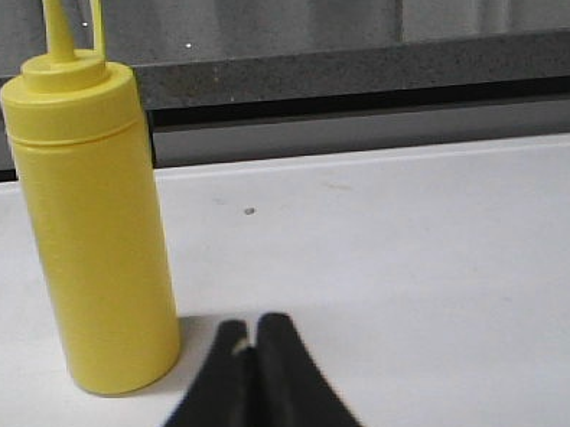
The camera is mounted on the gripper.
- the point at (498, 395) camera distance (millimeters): 360
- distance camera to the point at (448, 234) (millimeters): 496
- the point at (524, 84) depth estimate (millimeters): 616
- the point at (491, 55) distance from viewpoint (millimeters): 575
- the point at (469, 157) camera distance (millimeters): 596
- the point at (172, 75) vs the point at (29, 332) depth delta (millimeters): 144
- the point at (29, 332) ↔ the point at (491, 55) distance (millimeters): 404
